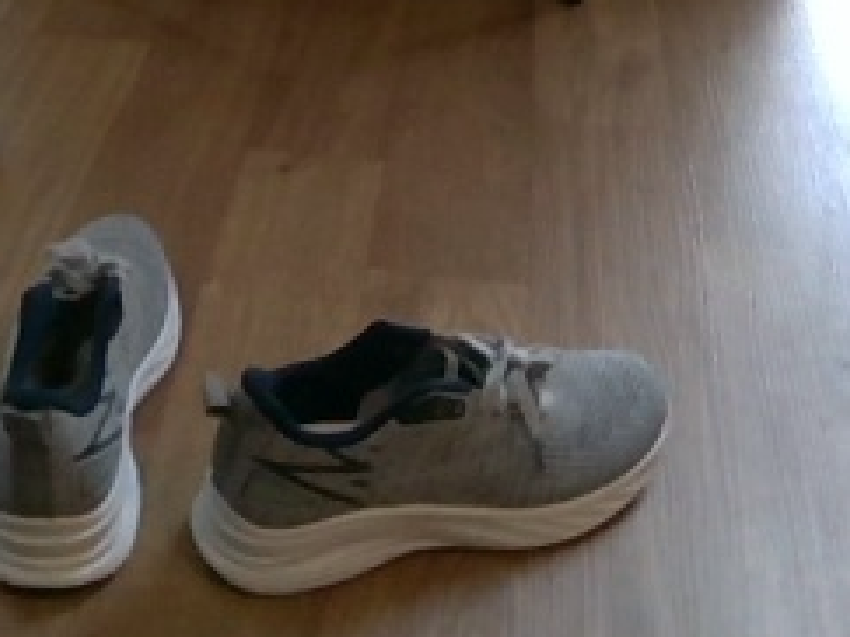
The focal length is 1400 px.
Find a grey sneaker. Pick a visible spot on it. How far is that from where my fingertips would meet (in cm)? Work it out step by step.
Where the fingertips would meet: at (330, 466), depth ≈ 10.0 cm
Grey sneaker: at (404, 442), depth ≈ 71.0 cm
Forward = object depth - fingertip depth = 71.0 - 10.0 = 61.0 cm
Right of the fingertips ≈ 8.5 cm
Down from the fingertips ≈ 12.5 cm
Distance = sqrt(forward^2 + right^2 + down^2) = sqrt(61.0^2 + 8.5^2 + 12.5^2) = 62.8 cm
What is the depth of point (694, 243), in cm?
95.4
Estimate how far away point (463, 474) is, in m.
0.716
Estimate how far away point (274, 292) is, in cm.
91.4
